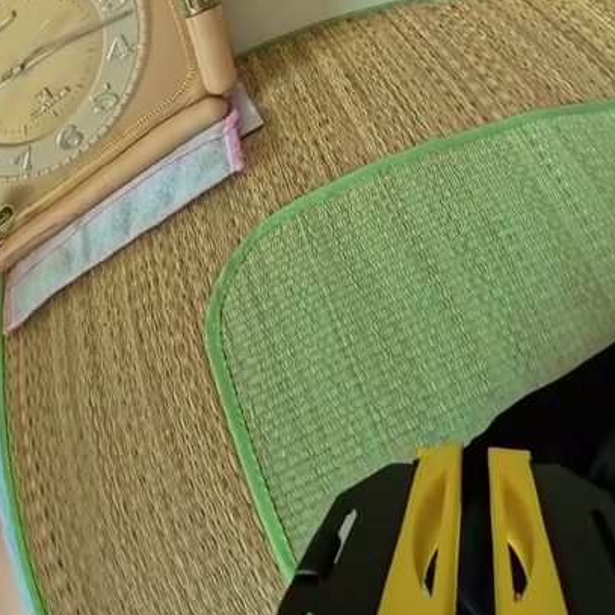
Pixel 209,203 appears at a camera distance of 42.9 centimetres.
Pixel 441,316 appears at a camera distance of 29.7 centimetres.
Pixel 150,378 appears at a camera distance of 36.9 centimetres.
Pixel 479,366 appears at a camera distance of 27.2 centimetres.
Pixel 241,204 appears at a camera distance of 41.3 centimetres.
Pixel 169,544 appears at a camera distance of 30.2 centimetres.
